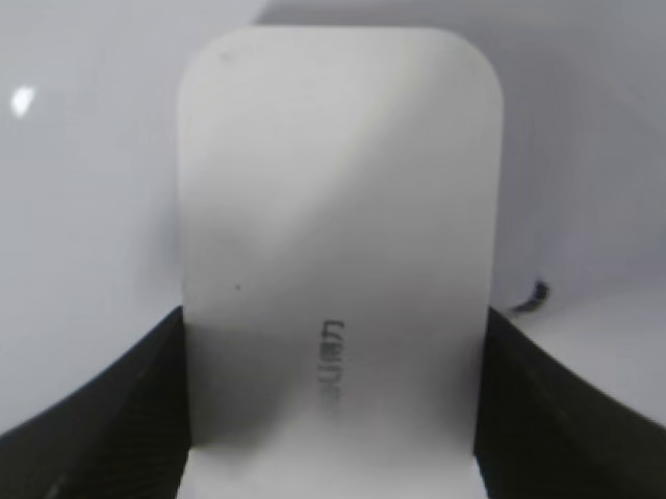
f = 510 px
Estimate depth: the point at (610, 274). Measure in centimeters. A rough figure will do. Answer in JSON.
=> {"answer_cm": 14}
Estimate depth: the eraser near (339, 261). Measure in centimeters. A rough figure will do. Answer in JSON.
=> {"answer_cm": 10}
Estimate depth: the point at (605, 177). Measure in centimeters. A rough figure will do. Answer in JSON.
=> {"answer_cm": 13}
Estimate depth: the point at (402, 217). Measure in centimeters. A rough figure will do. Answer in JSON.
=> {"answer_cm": 9}
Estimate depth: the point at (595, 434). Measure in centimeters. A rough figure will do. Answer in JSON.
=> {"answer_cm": 7}
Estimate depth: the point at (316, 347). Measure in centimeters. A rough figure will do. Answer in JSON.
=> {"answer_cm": 10}
